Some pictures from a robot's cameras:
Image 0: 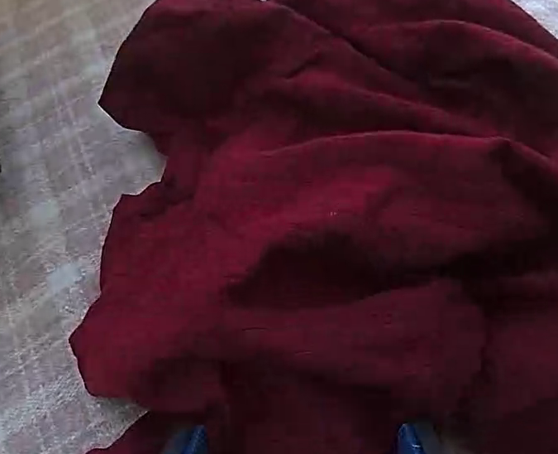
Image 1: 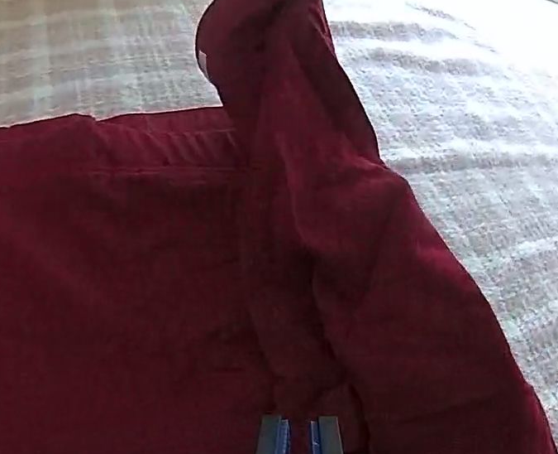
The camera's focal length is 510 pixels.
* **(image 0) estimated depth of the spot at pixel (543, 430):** 116mm
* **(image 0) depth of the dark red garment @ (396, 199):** 126mm
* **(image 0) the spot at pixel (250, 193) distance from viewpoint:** 139mm
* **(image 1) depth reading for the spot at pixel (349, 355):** 164mm
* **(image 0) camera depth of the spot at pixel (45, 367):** 163mm
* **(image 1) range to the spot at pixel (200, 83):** 275mm
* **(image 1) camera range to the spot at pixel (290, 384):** 174mm
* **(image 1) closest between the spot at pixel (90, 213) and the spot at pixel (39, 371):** the spot at pixel (39, 371)
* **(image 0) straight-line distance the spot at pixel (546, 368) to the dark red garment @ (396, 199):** 59mm
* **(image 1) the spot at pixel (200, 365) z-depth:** 173mm
